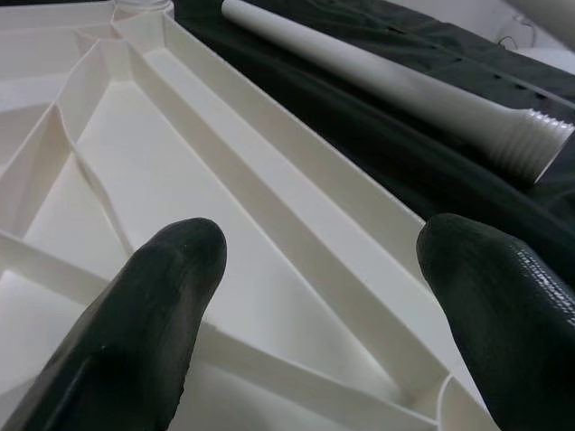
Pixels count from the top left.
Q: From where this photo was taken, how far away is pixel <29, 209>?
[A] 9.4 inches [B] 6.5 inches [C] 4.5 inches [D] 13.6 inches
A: [B] 6.5 inches
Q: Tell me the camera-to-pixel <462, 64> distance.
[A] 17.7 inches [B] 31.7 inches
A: [A] 17.7 inches
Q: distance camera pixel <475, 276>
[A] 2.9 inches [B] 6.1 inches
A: [A] 2.9 inches
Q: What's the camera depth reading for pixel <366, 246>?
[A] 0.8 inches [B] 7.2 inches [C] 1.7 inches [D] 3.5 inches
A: [B] 7.2 inches
